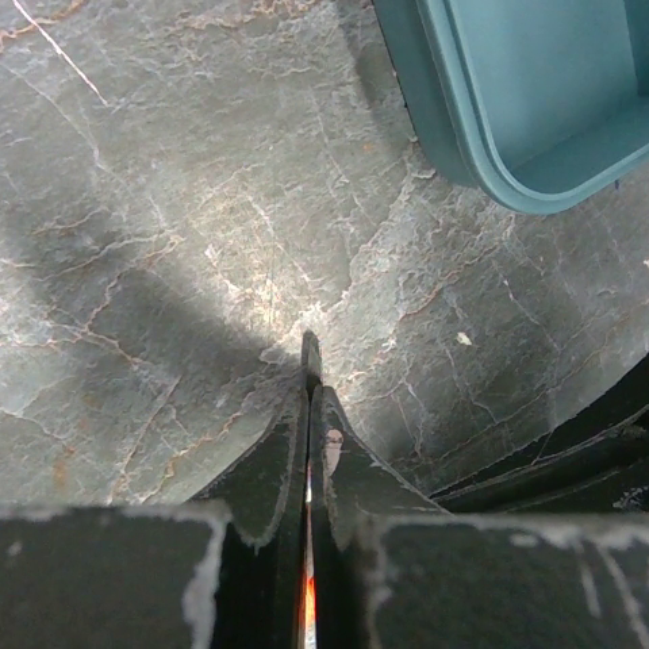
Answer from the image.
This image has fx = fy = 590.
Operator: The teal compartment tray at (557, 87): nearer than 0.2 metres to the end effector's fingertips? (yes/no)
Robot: yes
